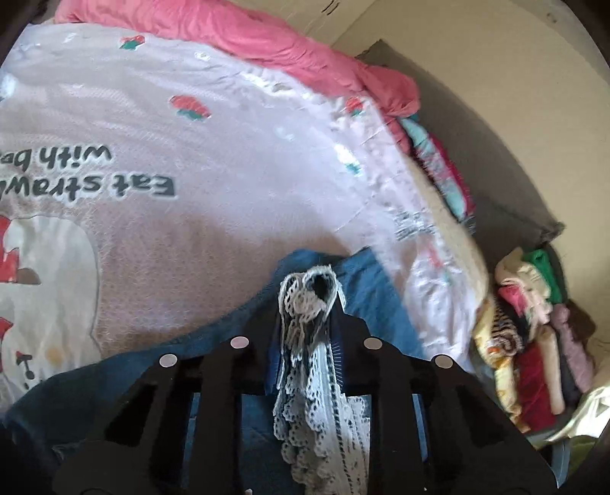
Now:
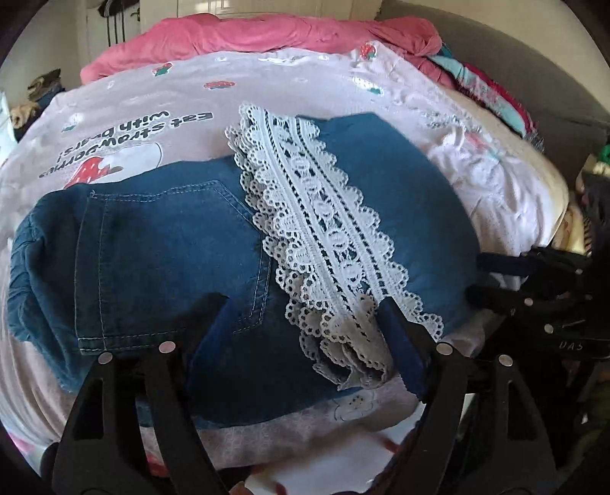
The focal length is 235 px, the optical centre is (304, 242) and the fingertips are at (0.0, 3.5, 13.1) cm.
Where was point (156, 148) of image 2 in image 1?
[86, 243]
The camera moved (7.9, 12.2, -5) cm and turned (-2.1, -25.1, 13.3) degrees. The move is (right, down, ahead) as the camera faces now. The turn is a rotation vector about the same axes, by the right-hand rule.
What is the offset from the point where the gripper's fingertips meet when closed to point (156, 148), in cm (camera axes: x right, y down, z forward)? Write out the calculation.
In image 1: (86, 243)
Lens distortion: too large to triangulate
Depth by eye ≈ 19.4 cm
Right of the camera ≈ -15.3 cm
Down from the camera ≈ -9.7 cm
Offset = (right, down, depth) − fingertips = (-15.3, -9.7, 19.4) − (0.0, 3.5, 13.1) = (-15.3, -13.2, 6.3) cm
Between the fingers? no
